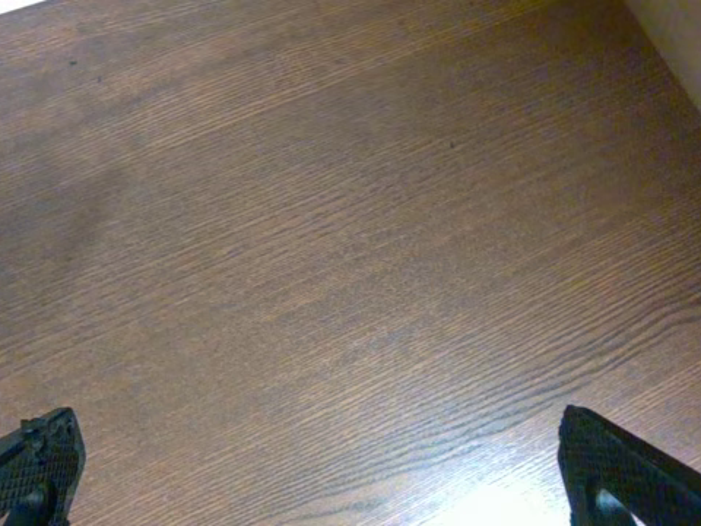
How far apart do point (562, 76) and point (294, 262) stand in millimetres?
267

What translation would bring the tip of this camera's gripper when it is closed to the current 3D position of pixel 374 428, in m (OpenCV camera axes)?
(0.023, 0.071, 0.211)

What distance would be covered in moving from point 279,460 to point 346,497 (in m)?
0.05

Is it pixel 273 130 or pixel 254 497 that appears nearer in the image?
pixel 254 497

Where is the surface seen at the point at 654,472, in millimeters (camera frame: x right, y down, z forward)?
(43, 30, 71)

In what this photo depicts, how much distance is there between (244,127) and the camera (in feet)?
1.11

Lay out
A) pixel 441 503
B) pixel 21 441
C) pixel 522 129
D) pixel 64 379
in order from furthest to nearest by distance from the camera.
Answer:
pixel 522 129 > pixel 441 503 > pixel 64 379 > pixel 21 441

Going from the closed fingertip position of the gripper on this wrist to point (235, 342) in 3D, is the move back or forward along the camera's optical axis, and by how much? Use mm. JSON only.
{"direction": "forward", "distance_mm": 208}

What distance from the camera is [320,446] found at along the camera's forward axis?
0.975 feet

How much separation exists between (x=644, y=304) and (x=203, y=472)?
0.33 metres

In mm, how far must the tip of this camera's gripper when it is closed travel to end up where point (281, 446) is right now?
217

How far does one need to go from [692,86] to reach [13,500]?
508mm

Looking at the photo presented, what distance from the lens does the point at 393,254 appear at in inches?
13.15

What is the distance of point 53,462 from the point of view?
8.3cm

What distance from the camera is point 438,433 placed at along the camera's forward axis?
0.31m

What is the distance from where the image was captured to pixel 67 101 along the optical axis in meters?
0.32

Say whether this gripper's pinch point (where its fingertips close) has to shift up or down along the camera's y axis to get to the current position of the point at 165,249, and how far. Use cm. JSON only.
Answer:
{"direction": "up", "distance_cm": 4.4}

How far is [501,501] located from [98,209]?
32.6cm

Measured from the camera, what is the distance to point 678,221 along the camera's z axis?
37.9cm

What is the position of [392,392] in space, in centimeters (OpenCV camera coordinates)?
(2.6, 8.4, 31.2)

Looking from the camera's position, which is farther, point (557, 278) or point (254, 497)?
point (557, 278)

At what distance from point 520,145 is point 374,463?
0.26m

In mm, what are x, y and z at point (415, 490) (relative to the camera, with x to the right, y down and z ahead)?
(40, 143, 301)

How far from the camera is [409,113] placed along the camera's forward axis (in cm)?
36.3

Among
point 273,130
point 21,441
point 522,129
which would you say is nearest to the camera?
point 21,441

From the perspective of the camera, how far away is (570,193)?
1.211 feet

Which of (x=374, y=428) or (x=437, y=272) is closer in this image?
(x=374, y=428)
